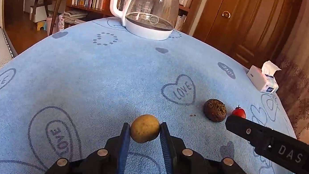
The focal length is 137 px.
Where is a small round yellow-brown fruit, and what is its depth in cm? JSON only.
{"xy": [145, 128], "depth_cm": 11.4}
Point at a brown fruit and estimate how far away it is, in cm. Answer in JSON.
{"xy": [215, 110], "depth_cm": 18.4}
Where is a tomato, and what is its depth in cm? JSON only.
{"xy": [239, 112], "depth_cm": 19.4}
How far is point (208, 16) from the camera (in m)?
0.976
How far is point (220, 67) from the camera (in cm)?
35.0
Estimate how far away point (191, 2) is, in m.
0.845
